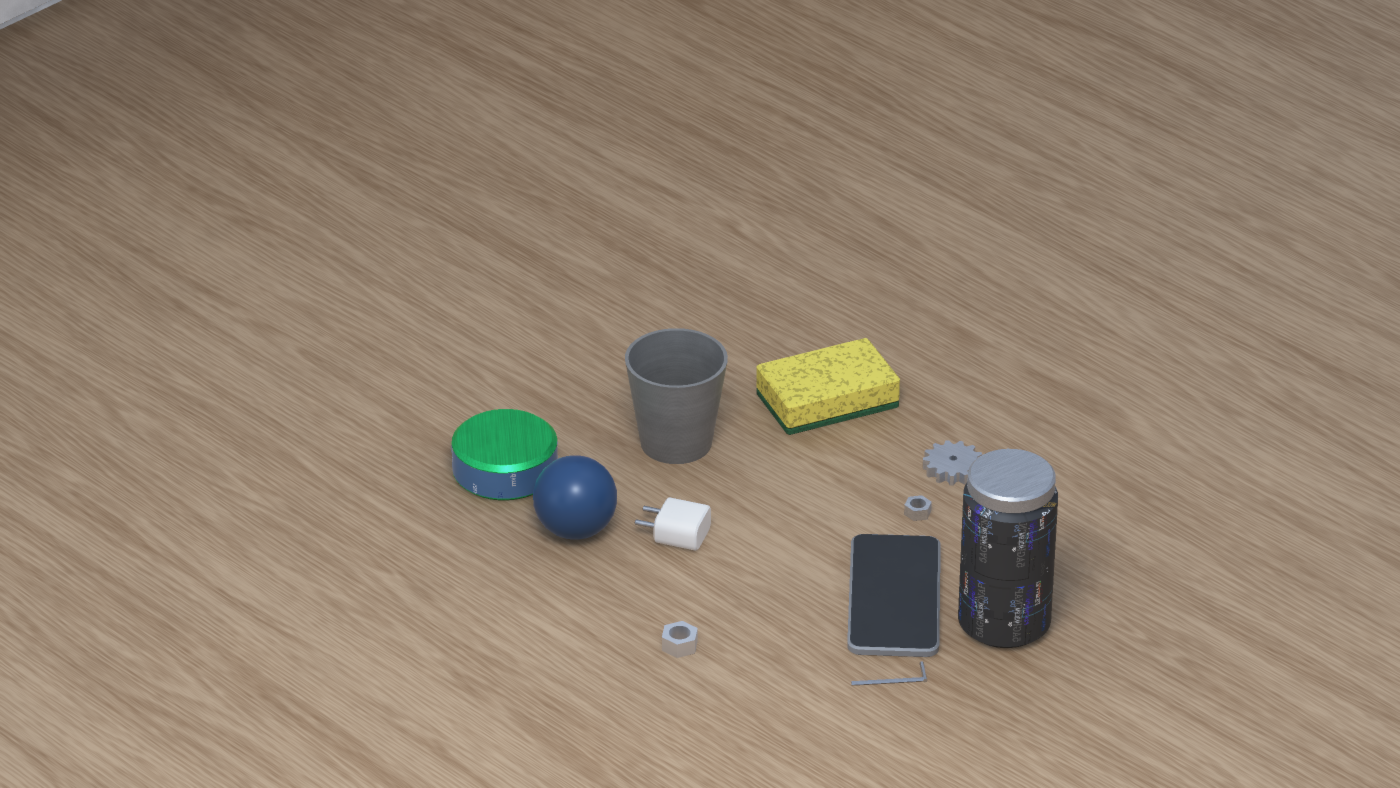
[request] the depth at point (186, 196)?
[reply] 14.0 feet
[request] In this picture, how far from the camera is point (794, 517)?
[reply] 12.8 feet
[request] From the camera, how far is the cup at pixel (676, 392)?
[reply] 12.8 feet
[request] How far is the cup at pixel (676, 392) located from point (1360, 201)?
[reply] 2.4 feet
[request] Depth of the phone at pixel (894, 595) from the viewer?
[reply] 12.4 feet
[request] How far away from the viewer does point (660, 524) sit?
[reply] 12.6 feet
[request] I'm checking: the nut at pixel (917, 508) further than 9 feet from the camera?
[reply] yes
